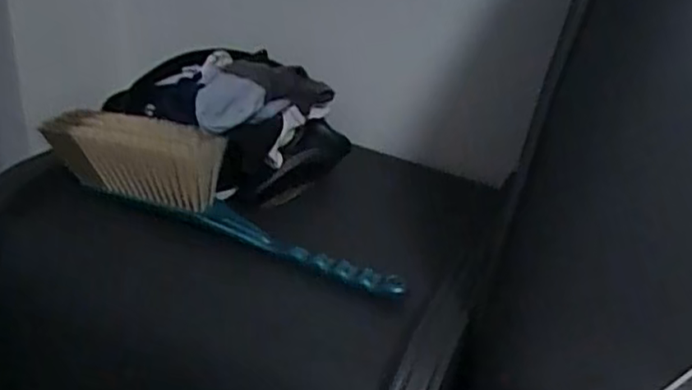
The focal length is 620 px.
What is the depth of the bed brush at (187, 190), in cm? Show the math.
Edge pixels: (52, 149), (401, 280)
Physical size parallel to the image plane ≈ 36.0 cm
Size in the image = sqrt((401 - 52)^2 + (280 - 149)^2) = 373 px
Distance = focal length * physical size / size in the image = 620 * 36.0 / 373 = 59.8 cm
